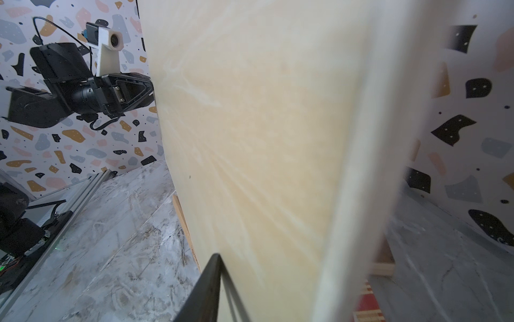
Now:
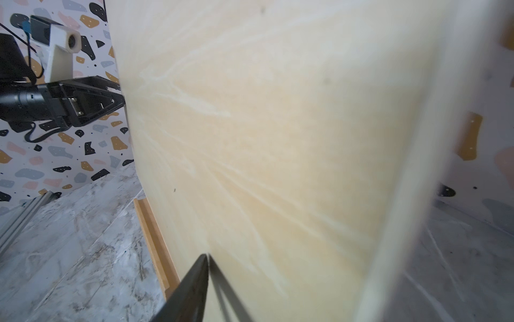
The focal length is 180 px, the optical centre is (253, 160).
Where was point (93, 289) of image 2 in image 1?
[144, 264]
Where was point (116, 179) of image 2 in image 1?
[162, 168]
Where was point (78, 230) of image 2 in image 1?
[131, 209]
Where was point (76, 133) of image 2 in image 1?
[133, 122]
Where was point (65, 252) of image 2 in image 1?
[122, 226]
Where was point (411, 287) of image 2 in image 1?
out of view
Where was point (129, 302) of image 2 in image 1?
[173, 282]
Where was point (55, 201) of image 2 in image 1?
[113, 179]
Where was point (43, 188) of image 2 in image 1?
[104, 166]
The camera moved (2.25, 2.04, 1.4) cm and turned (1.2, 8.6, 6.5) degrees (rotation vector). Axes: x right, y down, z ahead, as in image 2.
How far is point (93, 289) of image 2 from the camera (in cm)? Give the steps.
Match in image 1: (144, 264)
Lens distortion: small, but non-square pixels can throw off triangulation
Estimated depth ≈ 26.7 cm
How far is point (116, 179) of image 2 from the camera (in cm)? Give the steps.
Match in image 1: (162, 168)
Lens distortion: small
Corrected for the turn = (162, 168) rotated by (-1.2, -8.6, -6.5) degrees = (127, 186)
Shift in x = 127 - 116 = 11 px
Pixels from centre = 127 - 253 = -126 px
Depth = (focal length * move right - pixels from centre * move ahead) / shift = (180 * 2.25 - (-126) * 1.4) / 11 = (405 - (-176.4)) / 11 = 581.4 / 11 = 52.9 cm
